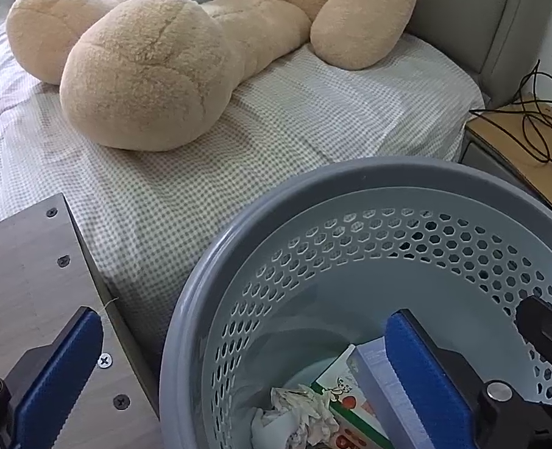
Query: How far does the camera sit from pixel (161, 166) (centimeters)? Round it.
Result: approx. 42 cm
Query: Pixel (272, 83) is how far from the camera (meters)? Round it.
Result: approx. 0.56 m
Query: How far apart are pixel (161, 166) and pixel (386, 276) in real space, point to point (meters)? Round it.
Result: approx. 0.28 m
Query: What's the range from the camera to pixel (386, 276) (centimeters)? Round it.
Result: approx. 30 cm
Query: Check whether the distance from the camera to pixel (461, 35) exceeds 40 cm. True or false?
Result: true
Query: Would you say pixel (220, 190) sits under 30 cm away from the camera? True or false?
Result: false
